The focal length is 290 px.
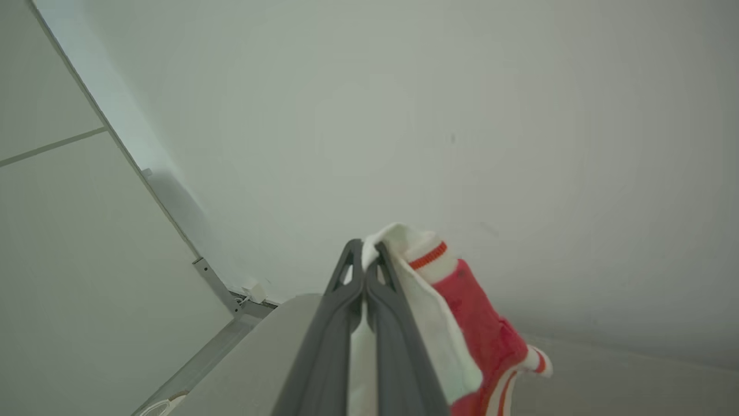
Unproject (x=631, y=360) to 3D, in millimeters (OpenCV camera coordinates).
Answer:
(312, 182, 326)

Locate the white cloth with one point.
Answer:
(404, 271)

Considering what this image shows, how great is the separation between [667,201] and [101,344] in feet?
4.09

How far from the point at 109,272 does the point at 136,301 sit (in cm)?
14.8

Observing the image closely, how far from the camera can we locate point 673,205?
1.044ft

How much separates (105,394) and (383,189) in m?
0.99

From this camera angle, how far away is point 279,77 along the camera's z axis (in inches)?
20.73

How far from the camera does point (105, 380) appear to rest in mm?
774

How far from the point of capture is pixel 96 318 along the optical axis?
2.485 ft

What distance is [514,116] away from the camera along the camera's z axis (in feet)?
1.22

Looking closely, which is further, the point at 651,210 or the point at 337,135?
the point at 337,135

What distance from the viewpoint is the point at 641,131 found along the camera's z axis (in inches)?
11.98

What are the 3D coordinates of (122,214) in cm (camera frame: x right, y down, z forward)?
(-70.5, 1.9, 79.9)

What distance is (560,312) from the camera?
47.7 cm

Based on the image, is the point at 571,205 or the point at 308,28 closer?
the point at 571,205

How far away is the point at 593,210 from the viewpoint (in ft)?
1.22

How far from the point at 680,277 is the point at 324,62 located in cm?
58.6

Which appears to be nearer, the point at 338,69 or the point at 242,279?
the point at 338,69
